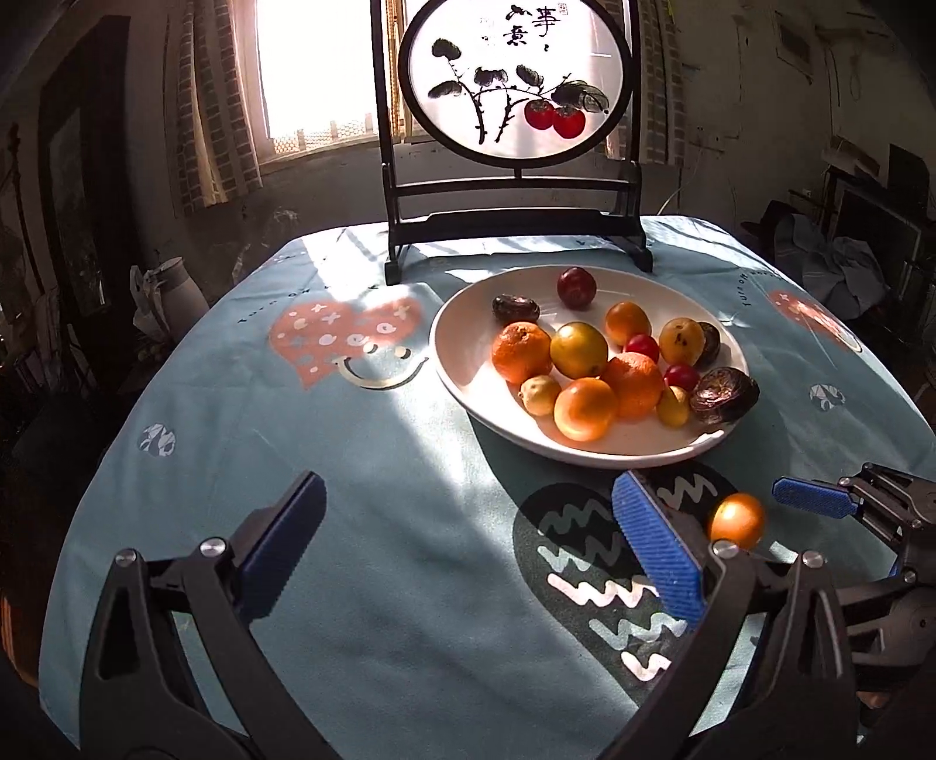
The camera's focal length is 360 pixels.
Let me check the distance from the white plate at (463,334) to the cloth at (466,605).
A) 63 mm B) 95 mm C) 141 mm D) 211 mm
D

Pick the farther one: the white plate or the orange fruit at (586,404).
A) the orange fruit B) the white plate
B

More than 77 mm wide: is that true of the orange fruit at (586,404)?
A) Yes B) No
B

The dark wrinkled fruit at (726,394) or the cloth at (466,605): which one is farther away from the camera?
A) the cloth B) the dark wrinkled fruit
B

